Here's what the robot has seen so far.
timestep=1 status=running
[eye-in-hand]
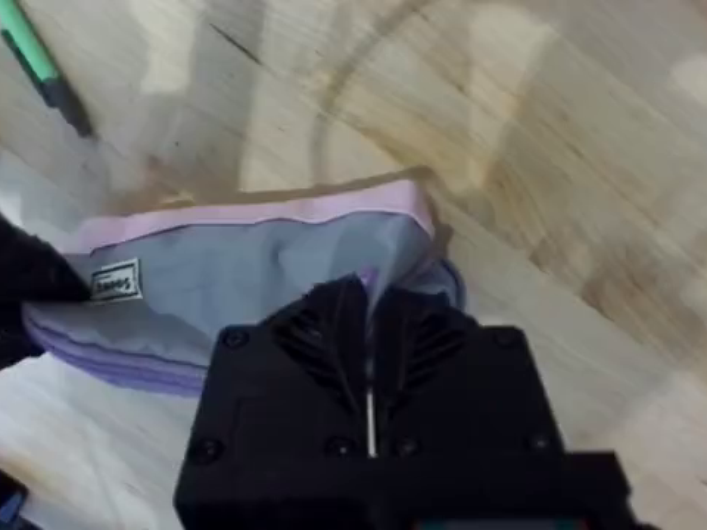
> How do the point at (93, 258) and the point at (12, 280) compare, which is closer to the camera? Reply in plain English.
Looks like the point at (12, 280).
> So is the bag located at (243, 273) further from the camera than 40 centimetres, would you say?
no
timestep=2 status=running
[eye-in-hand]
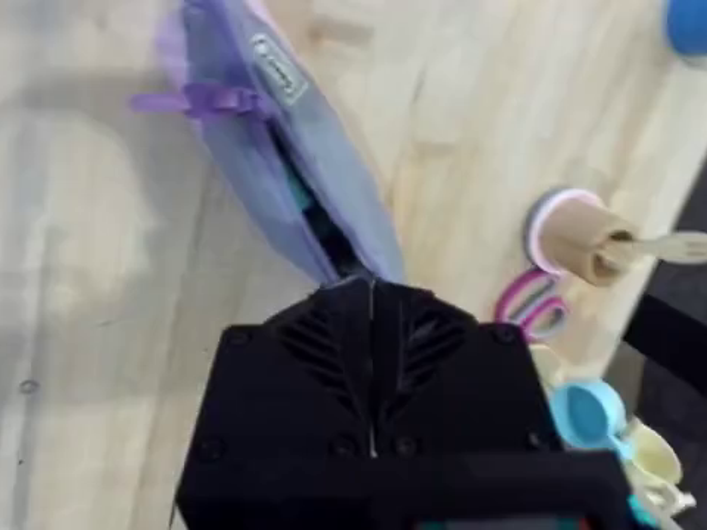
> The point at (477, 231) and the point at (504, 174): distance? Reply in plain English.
My estimate is 5.3 centimetres.
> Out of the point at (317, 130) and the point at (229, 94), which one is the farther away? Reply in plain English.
The point at (317, 130).
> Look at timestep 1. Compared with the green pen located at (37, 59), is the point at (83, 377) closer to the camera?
no
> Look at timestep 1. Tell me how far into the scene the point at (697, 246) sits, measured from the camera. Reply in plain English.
Roughly 26.0 centimetres.
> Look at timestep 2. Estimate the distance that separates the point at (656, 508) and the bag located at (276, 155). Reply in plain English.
The distance is about 38.6 centimetres.
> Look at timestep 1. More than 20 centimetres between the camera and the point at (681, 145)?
yes
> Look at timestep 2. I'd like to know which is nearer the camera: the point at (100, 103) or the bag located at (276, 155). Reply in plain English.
The bag located at (276, 155), by the look of it.
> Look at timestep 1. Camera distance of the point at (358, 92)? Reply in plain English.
Roughly 26.4 centimetres from the viewpoint.
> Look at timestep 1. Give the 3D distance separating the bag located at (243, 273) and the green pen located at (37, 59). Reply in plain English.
That's roughly 16.4 centimetres.
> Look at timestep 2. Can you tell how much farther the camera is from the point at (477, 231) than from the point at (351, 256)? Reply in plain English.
Estimated 13.1 centimetres.
